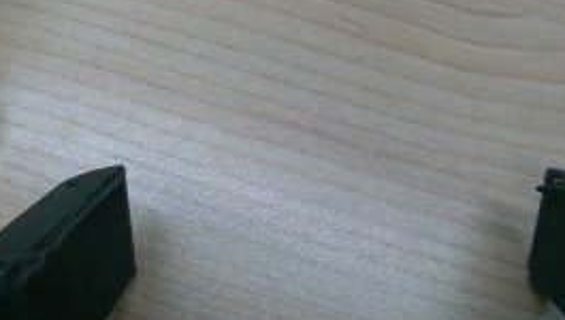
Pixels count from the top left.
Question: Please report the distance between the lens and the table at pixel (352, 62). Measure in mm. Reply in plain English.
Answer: Estimated at 118 mm.

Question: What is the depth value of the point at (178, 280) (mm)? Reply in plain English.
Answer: The point at (178, 280) sits about 99 mm away.

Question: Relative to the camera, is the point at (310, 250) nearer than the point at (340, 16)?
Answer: Yes

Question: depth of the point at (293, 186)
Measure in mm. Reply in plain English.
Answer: That's 106 mm.

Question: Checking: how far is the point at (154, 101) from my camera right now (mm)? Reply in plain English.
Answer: Looks like 114 mm.

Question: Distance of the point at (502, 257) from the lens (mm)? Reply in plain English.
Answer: Looks like 100 mm.

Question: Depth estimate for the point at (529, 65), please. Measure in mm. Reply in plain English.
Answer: Depth: 117 mm.

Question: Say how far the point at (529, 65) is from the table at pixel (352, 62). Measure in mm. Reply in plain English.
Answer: Somewhere around 46 mm.

